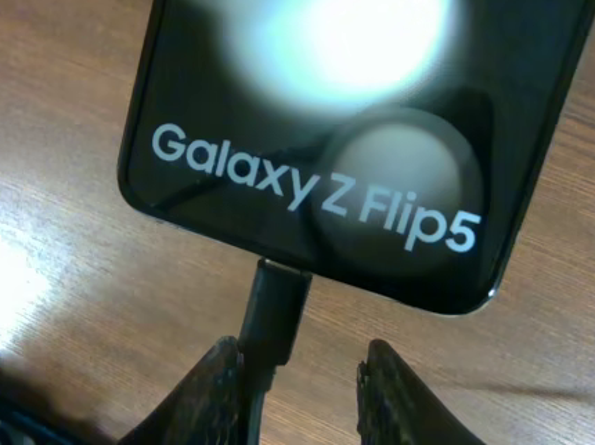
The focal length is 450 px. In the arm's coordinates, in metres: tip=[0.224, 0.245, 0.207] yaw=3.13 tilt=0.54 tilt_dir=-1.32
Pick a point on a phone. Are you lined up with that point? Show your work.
Phone: at (356, 71)
Spot straight below the gripper: (356, 276)
Gap right in the image ~ 0.011 m
Gap up in the image ~ 0.053 m
Image right, in the arm's axes = (cos(yaw), sin(yaw)) = (cos(3.13), sin(3.13)) = (-1.000, 0.012)
Image up, in the arm's axes = (-sin(yaw), cos(yaw)) = (-0.012, -1.000)
Move = gap right * image right + gap up * image up = 0.011 * (-1.000, 0.012) + 0.053 * (-0.012, -1.000) = (-0.012, -0.053) m
Target = tip + move = (0.224, 0.245) + (-0.012, -0.053) = (0.212, 0.192) m
Distance to move = sqrt((-0.012)**2 + (-0.053)**2) = 0.054 m
Lined up (within 0.02 m)? 0.054 >= 0.02, so no
